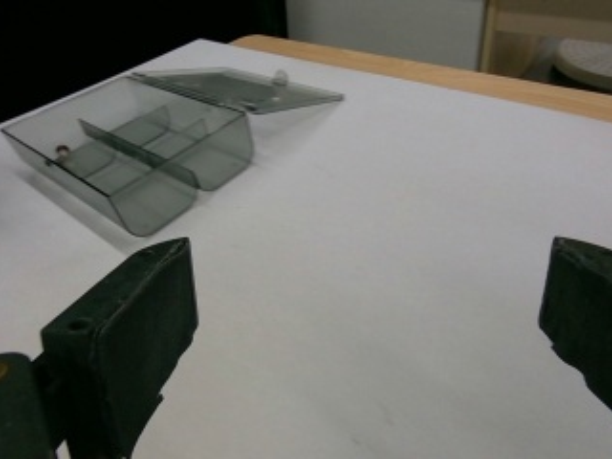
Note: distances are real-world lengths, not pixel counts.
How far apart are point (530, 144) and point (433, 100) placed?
11.0 cm

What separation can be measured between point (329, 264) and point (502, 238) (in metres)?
0.108

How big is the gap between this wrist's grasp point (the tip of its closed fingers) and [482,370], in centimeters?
12.0

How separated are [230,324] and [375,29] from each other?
138.8cm

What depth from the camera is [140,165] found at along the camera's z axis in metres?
0.366

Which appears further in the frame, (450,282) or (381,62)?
(381,62)

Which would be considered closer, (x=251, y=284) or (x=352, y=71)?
(x=251, y=284)

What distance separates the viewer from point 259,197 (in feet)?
1.039

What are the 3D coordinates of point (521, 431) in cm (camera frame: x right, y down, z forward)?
(9.1, 8.6, 16.9)

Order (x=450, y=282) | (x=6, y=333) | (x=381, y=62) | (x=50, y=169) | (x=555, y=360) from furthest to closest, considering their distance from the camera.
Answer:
1. (x=381, y=62)
2. (x=50, y=169)
3. (x=6, y=333)
4. (x=450, y=282)
5. (x=555, y=360)

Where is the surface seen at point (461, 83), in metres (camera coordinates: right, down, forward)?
(0.173, -0.162, 0.449)

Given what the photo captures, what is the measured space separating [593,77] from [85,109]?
152.6 centimetres

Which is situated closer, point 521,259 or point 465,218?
point 521,259

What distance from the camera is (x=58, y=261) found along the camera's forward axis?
296mm

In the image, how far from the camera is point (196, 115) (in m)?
0.373

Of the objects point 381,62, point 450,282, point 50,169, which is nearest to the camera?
point 450,282

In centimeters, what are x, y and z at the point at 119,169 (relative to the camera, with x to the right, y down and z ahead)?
(-16.2, -5.3, 37.3)

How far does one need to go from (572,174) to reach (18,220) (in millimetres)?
422

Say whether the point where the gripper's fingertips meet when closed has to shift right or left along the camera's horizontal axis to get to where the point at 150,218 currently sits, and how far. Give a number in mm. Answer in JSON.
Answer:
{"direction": "left", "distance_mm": 124}

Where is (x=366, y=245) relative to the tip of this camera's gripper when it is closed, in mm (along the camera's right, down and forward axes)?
(23, 2, 151)

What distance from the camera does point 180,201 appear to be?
0.313m

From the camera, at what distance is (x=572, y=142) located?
31.4 cm

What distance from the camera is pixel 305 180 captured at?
325 millimetres

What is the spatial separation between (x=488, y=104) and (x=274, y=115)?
0.204 meters

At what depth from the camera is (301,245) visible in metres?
0.272

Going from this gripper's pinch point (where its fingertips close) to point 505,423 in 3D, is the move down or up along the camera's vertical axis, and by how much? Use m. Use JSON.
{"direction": "down", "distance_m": 0.075}

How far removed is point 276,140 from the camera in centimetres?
37.6
